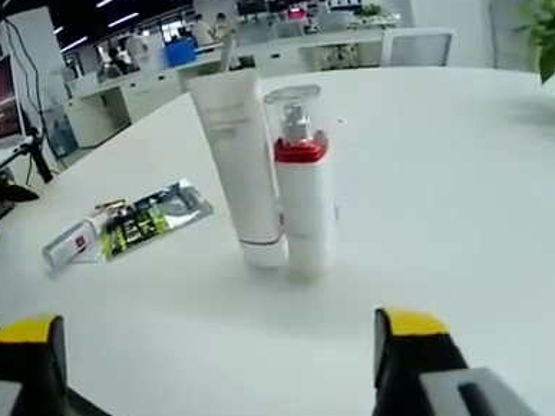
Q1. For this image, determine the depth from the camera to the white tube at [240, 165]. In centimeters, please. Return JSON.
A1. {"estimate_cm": 24.1}

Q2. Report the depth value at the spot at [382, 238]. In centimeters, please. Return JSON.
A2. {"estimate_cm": 30.8}

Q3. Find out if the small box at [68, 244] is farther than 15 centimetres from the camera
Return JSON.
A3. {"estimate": true}

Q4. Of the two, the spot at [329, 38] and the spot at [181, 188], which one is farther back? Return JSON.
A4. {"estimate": "spot at [329, 38]"}

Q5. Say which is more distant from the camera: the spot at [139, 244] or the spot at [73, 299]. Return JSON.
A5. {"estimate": "spot at [139, 244]"}

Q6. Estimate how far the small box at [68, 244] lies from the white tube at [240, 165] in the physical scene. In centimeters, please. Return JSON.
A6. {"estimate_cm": 28.3}

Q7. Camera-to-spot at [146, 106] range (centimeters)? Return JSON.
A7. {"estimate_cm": 273.9}

